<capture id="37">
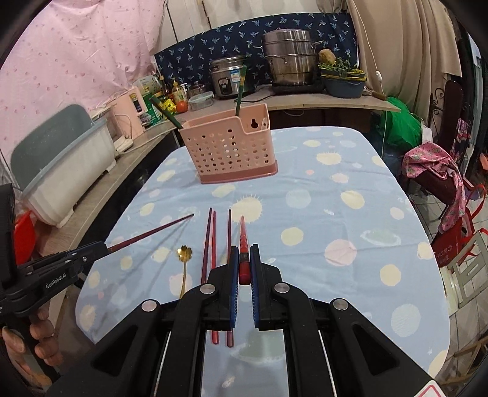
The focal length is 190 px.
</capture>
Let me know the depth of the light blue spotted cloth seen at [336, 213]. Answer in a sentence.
The light blue spotted cloth seen at [336, 213] has a depth from the camera of 290 millimeters.

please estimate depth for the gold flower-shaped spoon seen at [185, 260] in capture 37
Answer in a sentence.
The camera sees the gold flower-shaped spoon seen at [185, 260] in capture 37 at a depth of 295 millimeters.

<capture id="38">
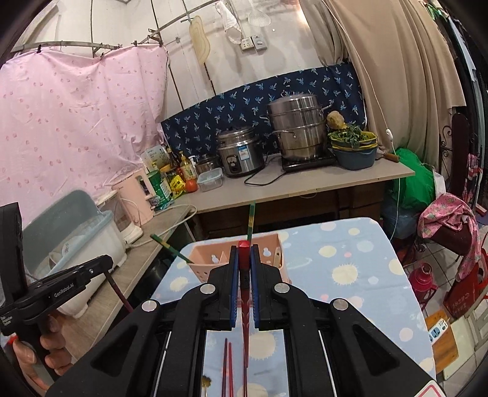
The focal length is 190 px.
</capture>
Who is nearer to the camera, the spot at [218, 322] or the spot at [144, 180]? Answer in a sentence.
The spot at [218, 322] and the spot at [144, 180] differ in depth, and the closer of them is the spot at [218, 322].

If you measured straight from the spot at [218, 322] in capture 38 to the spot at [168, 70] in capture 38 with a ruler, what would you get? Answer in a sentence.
The vector from the spot at [218, 322] in capture 38 to the spot at [168, 70] in capture 38 has a length of 1657 millimeters.

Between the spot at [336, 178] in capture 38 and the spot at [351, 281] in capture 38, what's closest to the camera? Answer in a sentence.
Comparing the spot at [336, 178] in capture 38 with the spot at [351, 281] in capture 38, the nearer to the camera is the spot at [351, 281] in capture 38.

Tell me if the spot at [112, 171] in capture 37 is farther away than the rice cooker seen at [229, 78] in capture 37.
no

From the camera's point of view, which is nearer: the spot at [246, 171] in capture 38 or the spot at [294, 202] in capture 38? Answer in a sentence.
Of the two, the spot at [246, 171] in capture 38 and the spot at [294, 202] in capture 38, the one nearest the camera is the spot at [294, 202] in capture 38.

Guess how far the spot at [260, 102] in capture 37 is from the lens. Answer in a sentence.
In camera coordinates, the spot at [260, 102] in capture 37 has a depth of 795 millimeters.

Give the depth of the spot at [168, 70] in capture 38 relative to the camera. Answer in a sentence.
The spot at [168, 70] in capture 38 appears at a camera distance of 1131 millimeters.

